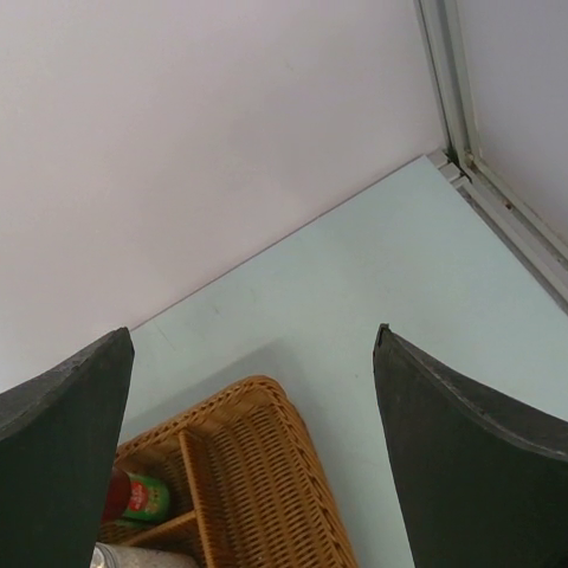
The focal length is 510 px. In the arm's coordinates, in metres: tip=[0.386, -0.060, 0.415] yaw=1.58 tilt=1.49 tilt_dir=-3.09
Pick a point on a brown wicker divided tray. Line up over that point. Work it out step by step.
Brown wicker divided tray: at (253, 517)
Going straight down, the gripper lands at: (456, 527)
Gap right in the picture ≈ -0.197 m
Gap up in the picture ≈ 0.021 m
Picture right, in the arm's axes = (cos(yaw), sin(yaw)) = (cos(1.58), sin(1.58)) = (-0.009, 1.000)
Picture up, in the arm's axes = (-sin(yaw), cos(yaw)) = (-1.000, -0.009)
Move = gap right * picture right + gap up * picture up = -0.197 * (-0.009, 1.000) + 0.021 * (-1.000, -0.009) = (-0.019, -0.197) m
Target = tip + move = (0.386, -0.060) + (-0.019, -0.197) = (0.367, -0.257) m
Distance to move = sqrt((-0.019)^2 + (-0.197)^2) = 0.198 m
Lined up to begin with (within 0.02 m)? 0.198 >= 0.02, so no
